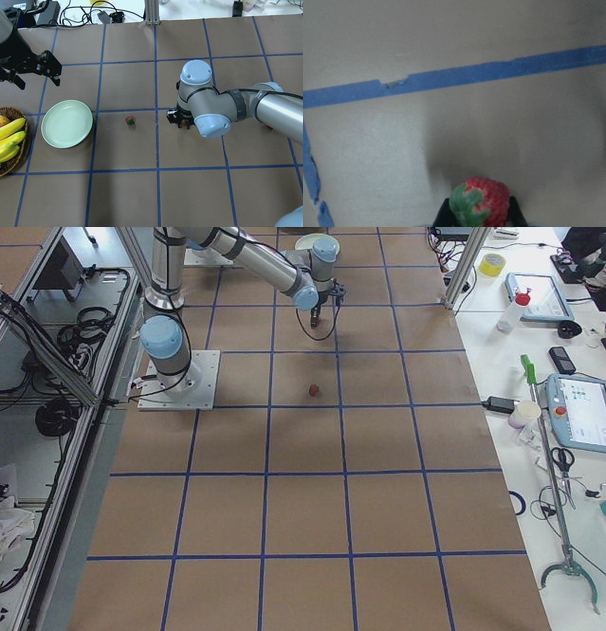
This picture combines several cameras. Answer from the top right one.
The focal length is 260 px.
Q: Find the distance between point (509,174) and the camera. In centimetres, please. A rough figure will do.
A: I'd estimate 15 centimetres.
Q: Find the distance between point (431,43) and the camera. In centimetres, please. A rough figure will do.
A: I'd estimate 14 centimetres.
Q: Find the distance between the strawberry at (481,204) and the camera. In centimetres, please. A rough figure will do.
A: I'd estimate 13 centimetres.
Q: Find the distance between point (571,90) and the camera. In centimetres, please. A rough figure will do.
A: I'd estimate 14 centimetres.
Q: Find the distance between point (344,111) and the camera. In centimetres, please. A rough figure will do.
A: I'd estimate 15 centimetres.
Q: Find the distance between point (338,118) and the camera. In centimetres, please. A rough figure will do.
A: I'd estimate 15 centimetres.
